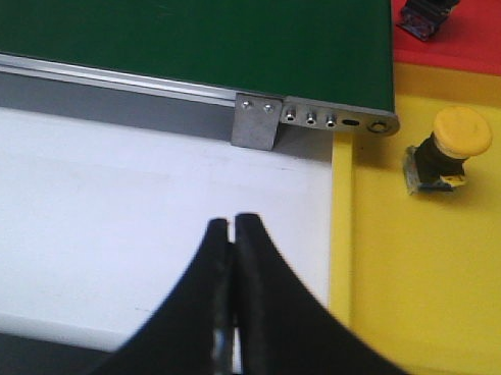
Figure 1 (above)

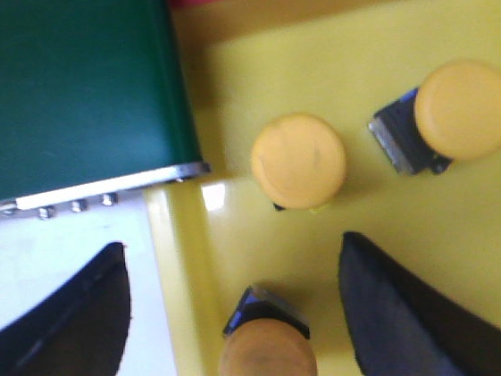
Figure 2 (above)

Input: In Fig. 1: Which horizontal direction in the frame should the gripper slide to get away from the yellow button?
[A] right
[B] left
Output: [B] left
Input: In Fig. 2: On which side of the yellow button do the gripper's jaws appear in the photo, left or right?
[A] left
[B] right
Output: [A] left
